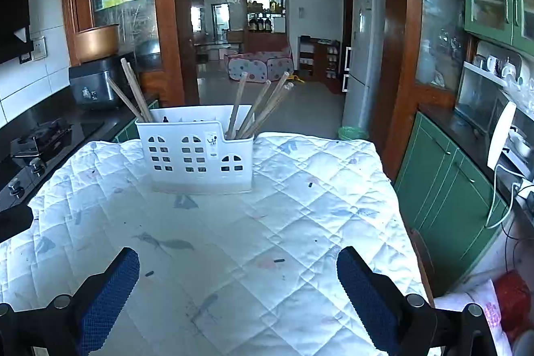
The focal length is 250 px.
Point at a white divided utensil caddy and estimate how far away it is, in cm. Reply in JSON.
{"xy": [188, 155], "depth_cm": 40.8}
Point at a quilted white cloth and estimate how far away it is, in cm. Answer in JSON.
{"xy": [237, 320], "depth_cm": 26.0}
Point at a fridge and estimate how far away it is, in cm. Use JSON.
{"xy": [363, 68], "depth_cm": 168.5}
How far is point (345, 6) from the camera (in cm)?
318.1
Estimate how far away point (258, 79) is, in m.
3.821
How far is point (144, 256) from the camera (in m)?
0.340
